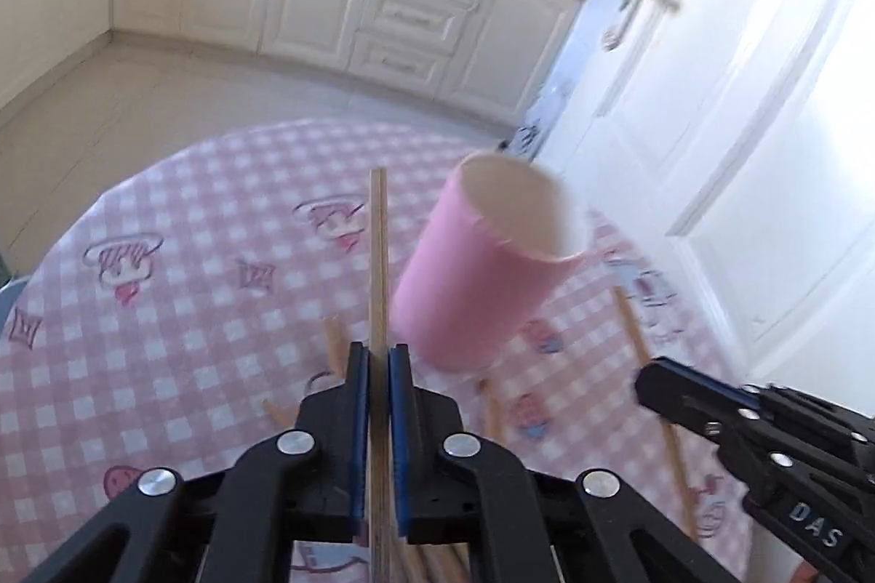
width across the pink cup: 7.3 centimeters
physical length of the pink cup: 13.1 centimeters
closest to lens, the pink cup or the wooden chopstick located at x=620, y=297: the pink cup
